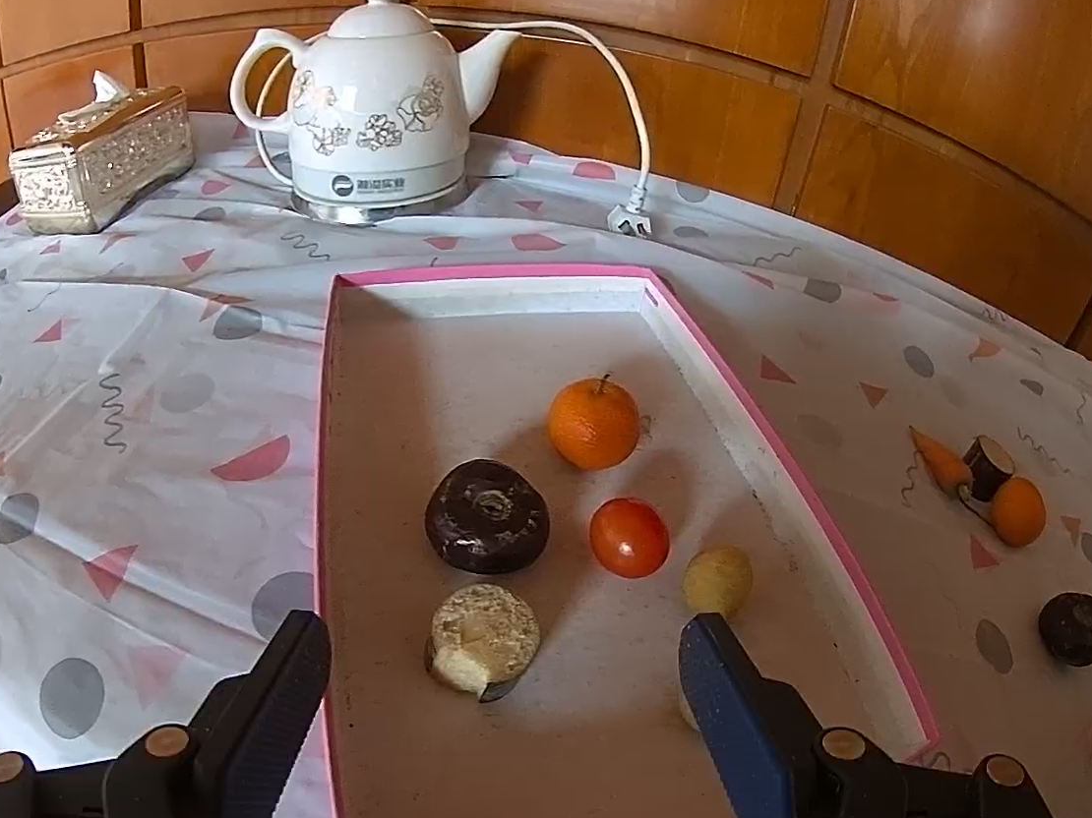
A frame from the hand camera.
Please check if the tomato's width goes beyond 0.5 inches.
yes

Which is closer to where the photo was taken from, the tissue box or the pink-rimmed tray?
the pink-rimmed tray

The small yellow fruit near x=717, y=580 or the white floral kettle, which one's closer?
the small yellow fruit

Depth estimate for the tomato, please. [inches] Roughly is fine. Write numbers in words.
eight inches

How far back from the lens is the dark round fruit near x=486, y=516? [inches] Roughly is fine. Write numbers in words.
eight inches

